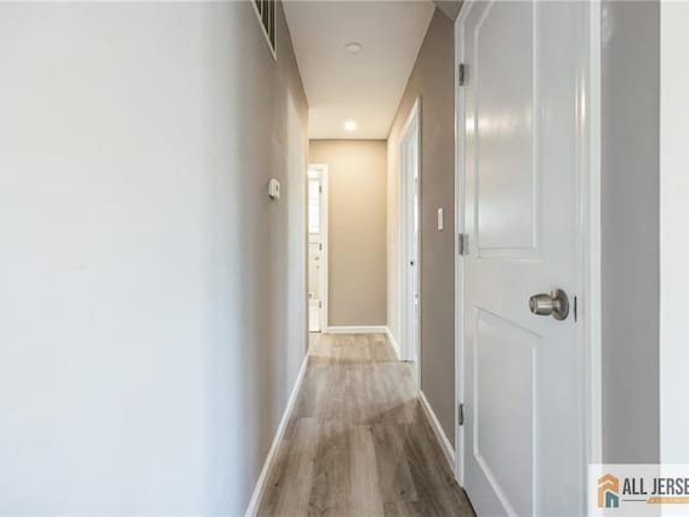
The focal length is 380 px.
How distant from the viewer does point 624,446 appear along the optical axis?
0.75 metres

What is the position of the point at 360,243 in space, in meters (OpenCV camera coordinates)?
(0.21, -0.19, 4.68)

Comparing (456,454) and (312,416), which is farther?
(312,416)

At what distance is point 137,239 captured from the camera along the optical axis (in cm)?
87

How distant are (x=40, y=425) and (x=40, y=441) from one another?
1.3 inches

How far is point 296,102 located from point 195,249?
2084 mm

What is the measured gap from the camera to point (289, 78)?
242cm

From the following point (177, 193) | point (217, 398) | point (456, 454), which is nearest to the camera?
point (177, 193)

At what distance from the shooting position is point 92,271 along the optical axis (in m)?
0.83

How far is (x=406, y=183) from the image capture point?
11.2ft

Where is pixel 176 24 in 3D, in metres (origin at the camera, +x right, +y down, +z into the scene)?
(-0.40, -0.56, 0.93)

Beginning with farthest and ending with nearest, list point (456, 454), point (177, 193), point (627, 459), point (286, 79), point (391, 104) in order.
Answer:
point (391, 104) > point (286, 79) > point (456, 454) > point (177, 193) > point (627, 459)

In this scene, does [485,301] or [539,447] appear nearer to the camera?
[539,447]

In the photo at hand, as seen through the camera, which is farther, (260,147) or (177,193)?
(260,147)

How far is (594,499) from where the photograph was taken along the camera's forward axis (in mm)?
806

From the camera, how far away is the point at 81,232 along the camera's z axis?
0.83 metres

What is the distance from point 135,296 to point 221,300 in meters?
0.29

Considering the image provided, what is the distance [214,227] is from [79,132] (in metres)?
0.37

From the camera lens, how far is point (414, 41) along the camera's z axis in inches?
98.7

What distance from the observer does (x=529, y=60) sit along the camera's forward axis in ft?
3.45

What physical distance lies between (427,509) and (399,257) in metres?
2.43

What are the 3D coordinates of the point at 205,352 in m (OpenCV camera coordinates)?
(-0.37, 0.25, 1.03)

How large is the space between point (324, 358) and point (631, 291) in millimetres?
3137
